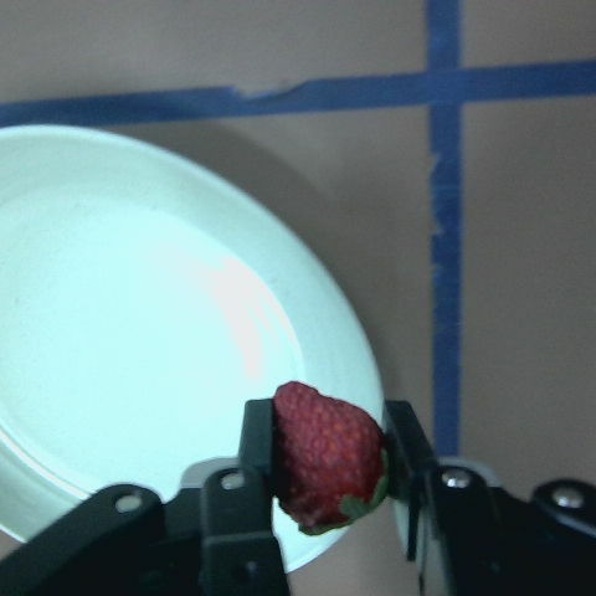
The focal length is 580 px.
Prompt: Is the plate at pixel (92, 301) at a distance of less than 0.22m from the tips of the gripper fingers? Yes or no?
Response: Yes

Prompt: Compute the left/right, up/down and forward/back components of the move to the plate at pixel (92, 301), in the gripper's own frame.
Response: Left 0.087m; up 0.024m; forward 0.064m

